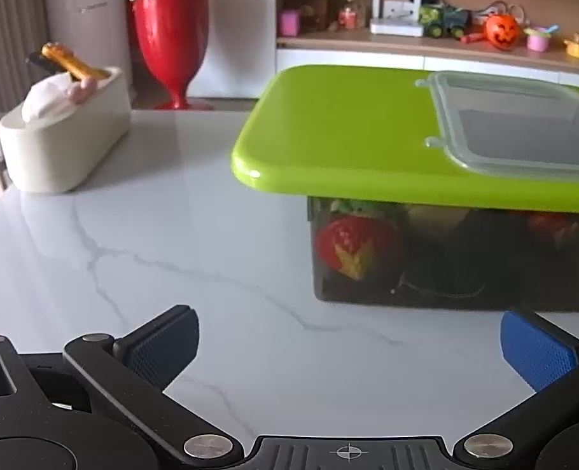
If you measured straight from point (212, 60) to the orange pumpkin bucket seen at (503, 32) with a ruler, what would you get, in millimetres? 1164 millimetres
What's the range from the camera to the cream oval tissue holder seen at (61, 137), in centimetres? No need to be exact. 53 centimetres
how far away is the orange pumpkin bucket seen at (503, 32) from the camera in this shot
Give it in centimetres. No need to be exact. 161 centimetres
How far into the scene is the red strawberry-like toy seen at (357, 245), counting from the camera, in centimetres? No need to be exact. 37 centimetres
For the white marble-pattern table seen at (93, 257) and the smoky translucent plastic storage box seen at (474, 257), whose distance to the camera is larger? the white marble-pattern table
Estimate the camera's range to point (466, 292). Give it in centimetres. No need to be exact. 38 centimetres
